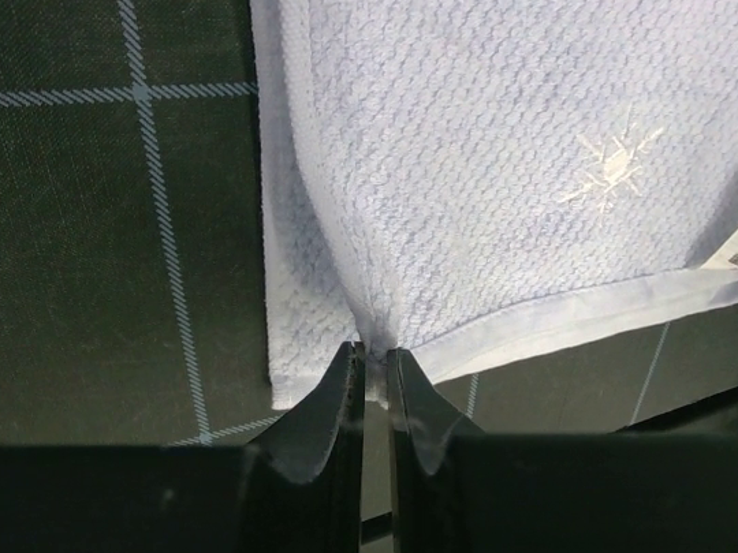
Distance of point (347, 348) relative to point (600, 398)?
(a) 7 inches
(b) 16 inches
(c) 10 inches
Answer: (a) 7 inches
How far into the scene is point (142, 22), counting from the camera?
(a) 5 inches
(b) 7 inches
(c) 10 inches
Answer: (a) 5 inches
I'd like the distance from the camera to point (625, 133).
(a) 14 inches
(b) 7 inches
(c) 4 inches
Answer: (b) 7 inches
